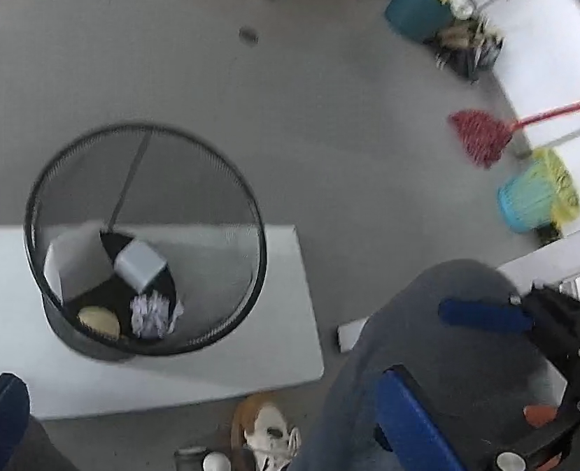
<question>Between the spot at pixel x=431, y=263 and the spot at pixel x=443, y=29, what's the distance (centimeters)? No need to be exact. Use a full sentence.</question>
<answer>distance from the spot at pixel x=431, y=263 to the spot at pixel x=443, y=29 is roughly 117 centimeters</answer>
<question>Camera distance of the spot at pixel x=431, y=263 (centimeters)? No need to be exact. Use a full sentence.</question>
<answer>From the lens, the spot at pixel x=431, y=263 is about 112 centimeters away.</answer>
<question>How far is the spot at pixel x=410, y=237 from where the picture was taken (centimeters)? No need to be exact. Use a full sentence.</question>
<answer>The spot at pixel x=410, y=237 appears at a camera distance of 110 centimeters.</answer>
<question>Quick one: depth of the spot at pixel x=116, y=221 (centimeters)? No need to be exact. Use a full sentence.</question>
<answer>The distance between the camera and the spot at pixel x=116, y=221 comes out to 63 centimeters.</answer>
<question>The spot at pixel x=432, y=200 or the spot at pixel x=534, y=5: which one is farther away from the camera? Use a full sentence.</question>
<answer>When the spot at pixel x=432, y=200 and the spot at pixel x=534, y=5 are compared by camera distance, the farther is the spot at pixel x=534, y=5.</answer>
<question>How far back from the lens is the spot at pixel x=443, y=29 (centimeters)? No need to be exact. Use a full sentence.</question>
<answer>In this image, the depth of the spot at pixel x=443, y=29 is roughly 168 centimeters.</answer>
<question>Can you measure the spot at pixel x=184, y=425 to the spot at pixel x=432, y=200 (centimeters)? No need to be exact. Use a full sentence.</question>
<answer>A string stretched from the spot at pixel x=184, y=425 to the spot at pixel x=432, y=200 would measure 94 centimeters.</answer>
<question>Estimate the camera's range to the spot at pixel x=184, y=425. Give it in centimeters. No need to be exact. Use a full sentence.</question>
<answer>The scene depth at the spot at pixel x=184, y=425 is 61 centimeters.</answer>
